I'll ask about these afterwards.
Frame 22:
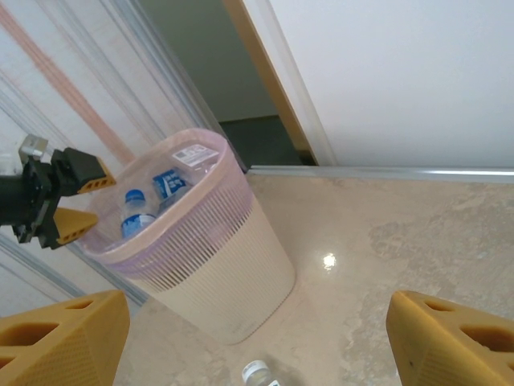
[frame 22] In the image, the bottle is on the left.
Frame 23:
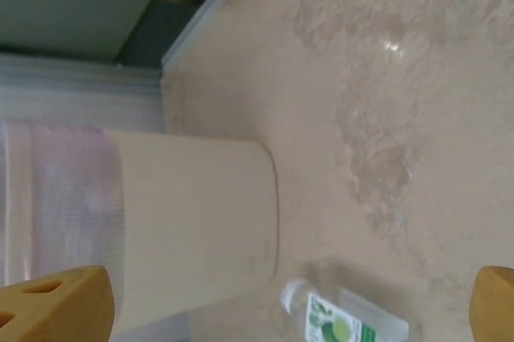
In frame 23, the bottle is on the right.
